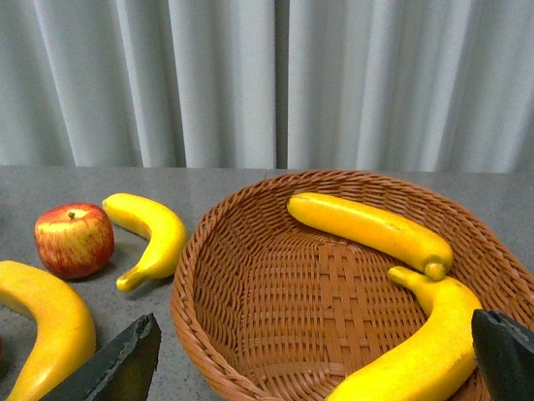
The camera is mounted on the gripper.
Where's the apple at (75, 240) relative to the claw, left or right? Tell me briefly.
Looks like left.

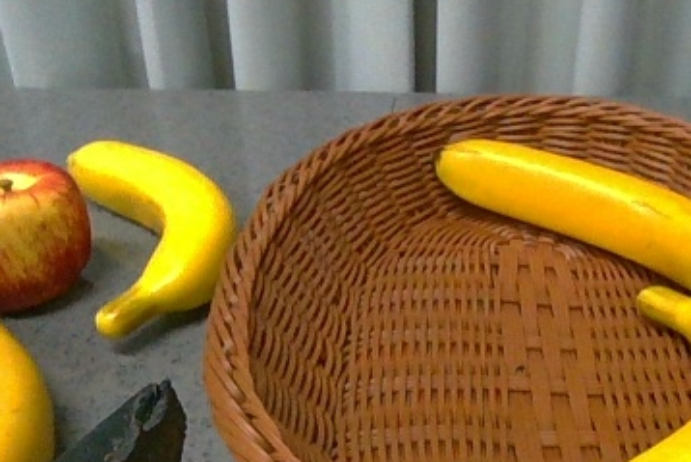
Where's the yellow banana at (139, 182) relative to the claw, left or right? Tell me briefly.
Looks like left.

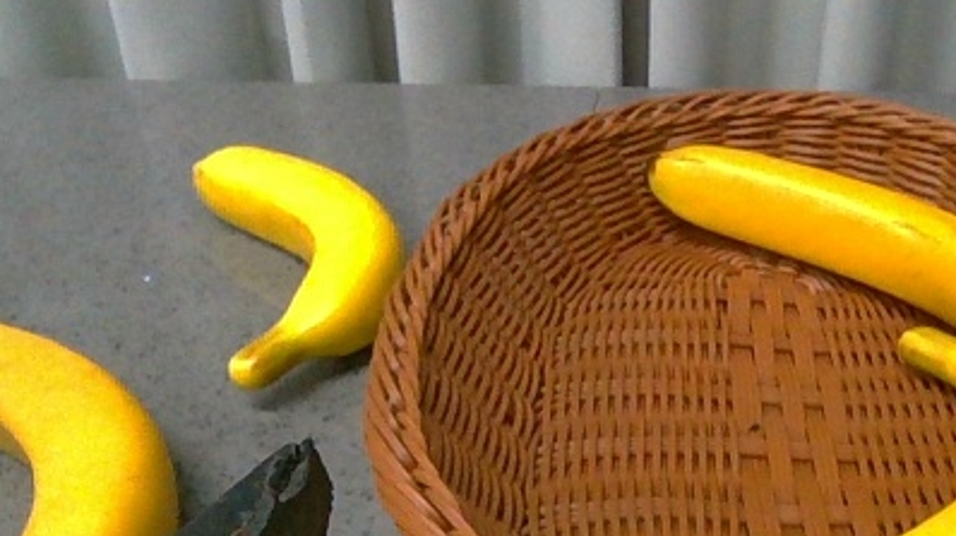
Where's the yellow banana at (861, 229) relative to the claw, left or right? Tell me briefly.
Looks like right.

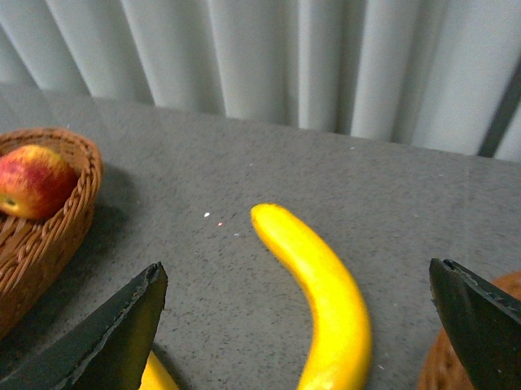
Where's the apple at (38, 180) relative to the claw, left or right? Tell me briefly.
Looks like left.

